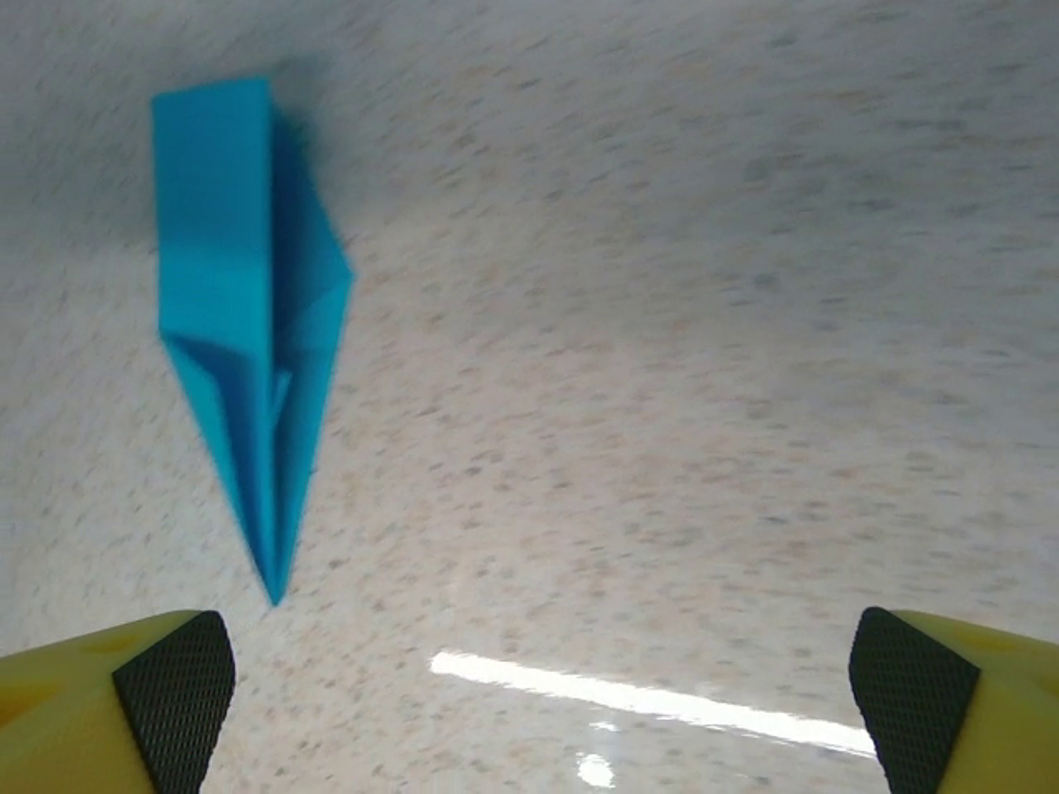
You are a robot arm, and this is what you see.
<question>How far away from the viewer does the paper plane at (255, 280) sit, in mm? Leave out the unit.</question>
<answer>234</answer>
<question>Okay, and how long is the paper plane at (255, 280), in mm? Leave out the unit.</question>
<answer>185</answer>
